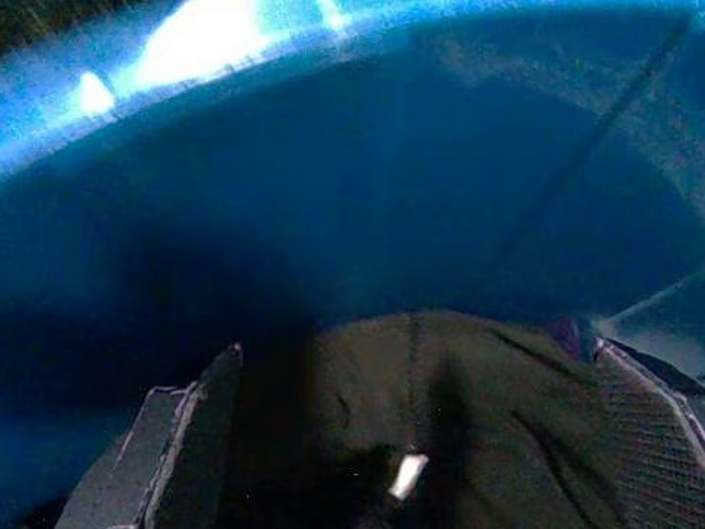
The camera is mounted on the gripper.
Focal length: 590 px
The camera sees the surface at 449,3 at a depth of 0.091 m.
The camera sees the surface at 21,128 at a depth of 0.080 m.
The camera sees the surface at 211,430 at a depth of 0.089 m.
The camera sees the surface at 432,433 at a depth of 0.208 m.
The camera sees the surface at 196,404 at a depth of 0.083 m.
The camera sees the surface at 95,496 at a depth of 0.067 m.
